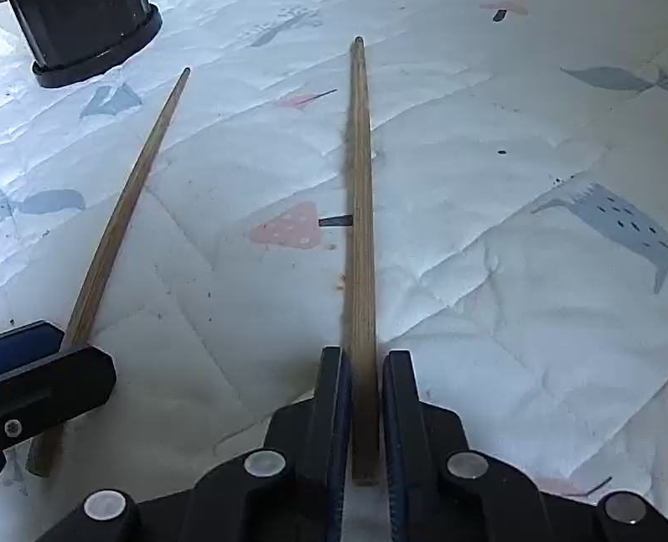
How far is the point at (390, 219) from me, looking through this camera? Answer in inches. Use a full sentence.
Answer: The point at (390, 219) sits 6.7 in from the camera.
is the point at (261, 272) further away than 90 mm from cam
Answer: Yes.
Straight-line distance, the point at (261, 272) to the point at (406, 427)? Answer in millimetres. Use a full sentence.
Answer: The distance from the point at (261, 272) to the point at (406, 427) is 88 mm.
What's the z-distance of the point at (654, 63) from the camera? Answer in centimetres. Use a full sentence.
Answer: Relative to the camera, the point at (654, 63) sits at a depth of 20.3 cm.
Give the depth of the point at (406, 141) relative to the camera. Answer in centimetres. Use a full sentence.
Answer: Looking through the camera, the point at (406, 141) is about 19.9 cm away.
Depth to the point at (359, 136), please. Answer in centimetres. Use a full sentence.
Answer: The range from the camera to the point at (359, 136) is 20.5 cm.
